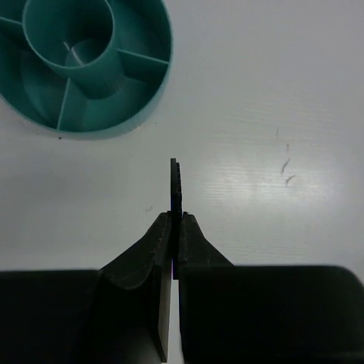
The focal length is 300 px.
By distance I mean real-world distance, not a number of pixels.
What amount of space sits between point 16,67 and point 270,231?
12.47 inches

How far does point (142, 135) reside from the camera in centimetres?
33.3

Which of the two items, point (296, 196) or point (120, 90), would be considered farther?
point (296, 196)

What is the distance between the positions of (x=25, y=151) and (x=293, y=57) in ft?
1.058

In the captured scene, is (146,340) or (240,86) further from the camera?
(240,86)

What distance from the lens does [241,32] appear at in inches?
13.35

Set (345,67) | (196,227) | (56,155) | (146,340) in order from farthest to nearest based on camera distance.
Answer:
(345,67), (56,155), (196,227), (146,340)

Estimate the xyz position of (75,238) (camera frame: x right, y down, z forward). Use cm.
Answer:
(-11.7, 6.2, 33.0)

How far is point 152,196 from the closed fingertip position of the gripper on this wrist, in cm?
19.0

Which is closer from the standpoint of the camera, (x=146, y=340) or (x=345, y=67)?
(x=146, y=340)

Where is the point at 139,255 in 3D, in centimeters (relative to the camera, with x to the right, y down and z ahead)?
(-1.3, 2.2, 9.0)

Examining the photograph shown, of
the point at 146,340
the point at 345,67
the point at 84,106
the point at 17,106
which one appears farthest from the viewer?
the point at 345,67

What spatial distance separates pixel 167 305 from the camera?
0.106 metres

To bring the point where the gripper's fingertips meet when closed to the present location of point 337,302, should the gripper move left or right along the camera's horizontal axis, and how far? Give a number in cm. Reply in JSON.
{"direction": "right", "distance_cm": 1.9}

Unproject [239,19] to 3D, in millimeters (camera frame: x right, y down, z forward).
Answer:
(67, -187, 338)

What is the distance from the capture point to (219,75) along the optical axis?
1.111 ft

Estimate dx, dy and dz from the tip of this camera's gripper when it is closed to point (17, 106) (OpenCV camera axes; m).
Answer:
(-0.132, -0.081, 0.096)

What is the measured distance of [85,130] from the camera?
30.5 centimetres

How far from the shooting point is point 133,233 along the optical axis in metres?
0.336

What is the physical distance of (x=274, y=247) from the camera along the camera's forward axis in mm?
354

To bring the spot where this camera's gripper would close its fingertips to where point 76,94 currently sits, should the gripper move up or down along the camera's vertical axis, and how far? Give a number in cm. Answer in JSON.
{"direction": "up", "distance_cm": 9.5}

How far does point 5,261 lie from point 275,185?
1.030ft

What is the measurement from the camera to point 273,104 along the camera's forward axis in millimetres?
346

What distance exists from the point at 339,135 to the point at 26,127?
0.361m

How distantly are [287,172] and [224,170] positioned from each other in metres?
0.077

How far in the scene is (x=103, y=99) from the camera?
0.307m

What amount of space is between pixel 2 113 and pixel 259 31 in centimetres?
29.9
